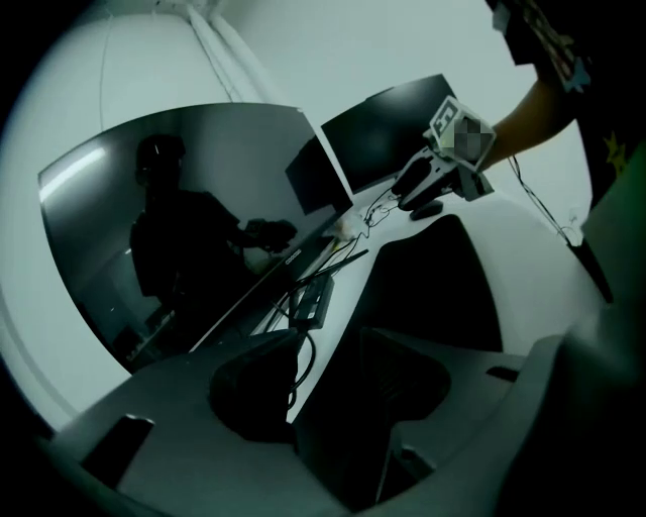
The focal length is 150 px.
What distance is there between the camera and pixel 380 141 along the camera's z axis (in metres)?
0.476

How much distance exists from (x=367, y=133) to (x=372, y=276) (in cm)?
54.2

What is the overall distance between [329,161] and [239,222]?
1.179ft

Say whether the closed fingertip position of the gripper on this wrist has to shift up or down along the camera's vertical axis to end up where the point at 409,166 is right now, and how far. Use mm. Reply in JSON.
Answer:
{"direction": "up", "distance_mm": 232}

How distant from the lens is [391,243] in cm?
36.7

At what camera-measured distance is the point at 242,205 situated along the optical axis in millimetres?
226

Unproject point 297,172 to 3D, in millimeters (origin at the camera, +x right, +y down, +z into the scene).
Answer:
(-68, -200, 327)

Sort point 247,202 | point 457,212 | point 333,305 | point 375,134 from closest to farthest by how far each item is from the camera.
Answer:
point 247,202 < point 333,305 < point 457,212 < point 375,134

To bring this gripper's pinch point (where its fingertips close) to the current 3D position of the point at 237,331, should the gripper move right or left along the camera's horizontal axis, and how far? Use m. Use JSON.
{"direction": "left", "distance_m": 0.190}

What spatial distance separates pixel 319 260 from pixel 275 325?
0.245m

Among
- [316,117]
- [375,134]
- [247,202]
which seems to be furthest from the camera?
[316,117]

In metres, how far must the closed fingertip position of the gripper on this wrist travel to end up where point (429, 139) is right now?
0.296

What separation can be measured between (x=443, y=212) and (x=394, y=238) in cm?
17.2

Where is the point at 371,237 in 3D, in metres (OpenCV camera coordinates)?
(0.140, -0.060, 0.456)

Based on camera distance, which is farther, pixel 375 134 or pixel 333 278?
pixel 375 134

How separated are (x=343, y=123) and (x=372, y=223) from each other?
41.7 cm

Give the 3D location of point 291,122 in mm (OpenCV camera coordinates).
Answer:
(-95, -365, 328)

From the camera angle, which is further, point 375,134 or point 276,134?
point 375,134

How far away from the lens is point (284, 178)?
0.297 m

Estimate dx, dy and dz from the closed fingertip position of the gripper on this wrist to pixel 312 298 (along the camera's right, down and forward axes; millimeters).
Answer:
(-35, 27, 180)

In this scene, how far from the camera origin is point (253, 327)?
30.8 centimetres

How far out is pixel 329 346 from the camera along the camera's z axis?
0.687 feet

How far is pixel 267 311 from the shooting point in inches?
13.47

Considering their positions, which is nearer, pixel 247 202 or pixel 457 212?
pixel 247 202

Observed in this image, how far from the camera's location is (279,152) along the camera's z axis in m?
0.291

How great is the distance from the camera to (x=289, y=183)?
1.001 ft

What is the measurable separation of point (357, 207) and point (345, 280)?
57.0cm
